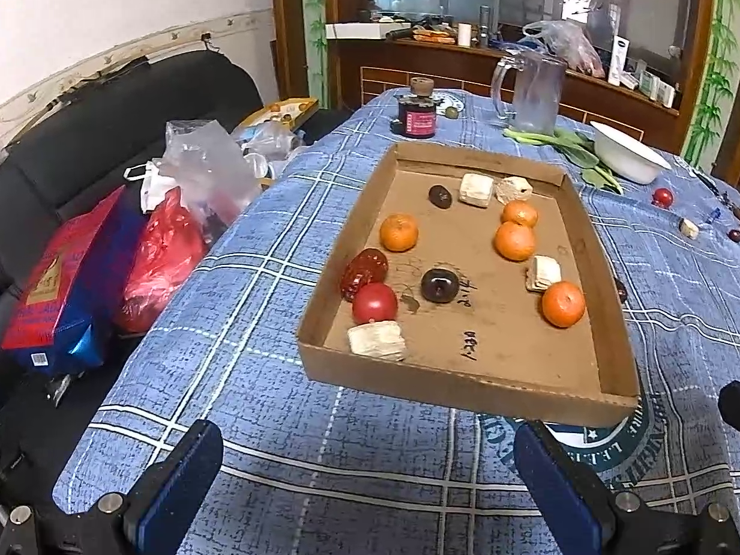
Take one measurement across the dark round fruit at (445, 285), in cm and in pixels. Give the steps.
Physical size ≈ 2.7 cm
Edge pixels: (421, 285), (459, 285)
Apparent size = 459 − 421 = 38 px
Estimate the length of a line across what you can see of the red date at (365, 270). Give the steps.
Physical size ≈ 4.1 cm
Edge pixels: (340, 287), (386, 257)
Apparent size = √((386 − 340)² + (287 − 257)²) = 55 px
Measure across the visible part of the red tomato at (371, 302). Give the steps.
Physical size ≈ 2.9 cm
Edge pixels: (352, 305), (397, 299)
Apparent size = √((397 − 352)² + (305 − 299)²) = 45 px
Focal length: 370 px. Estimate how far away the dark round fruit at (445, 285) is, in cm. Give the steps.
Depth = focal length × physical size ÷ apparent size = 370 × 2.7 ÷ 38 = 26.3 cm
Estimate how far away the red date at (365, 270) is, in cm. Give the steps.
Depth = focal length × physical size ÷ apparent size = 370 × 4.1 ÷ 55 = 27.6 cm
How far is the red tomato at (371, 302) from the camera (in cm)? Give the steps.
Depth = focal length × physical size ÷ apparent size = 370 × 2.9 ÷ 45 = 23.8 cm
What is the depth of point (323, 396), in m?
0.22
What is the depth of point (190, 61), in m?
0.91
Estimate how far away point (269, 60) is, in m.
1.35
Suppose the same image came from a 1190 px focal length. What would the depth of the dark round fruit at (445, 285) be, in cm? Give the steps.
Depth = focal length × physical size ÷ apparent size = 1190 × 2.7 ÷ 38 = 84.6 cm
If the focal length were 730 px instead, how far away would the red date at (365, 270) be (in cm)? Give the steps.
Depth = focal length × physical size ÷ apparent size = 730 × 4.1 ÷ 55 = 54.4 cm
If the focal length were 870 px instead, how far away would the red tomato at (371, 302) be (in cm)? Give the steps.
Depth = focal length × physical size ÷ apparent size = 870 × 2.9 ÷ 45 = 56.1 cm
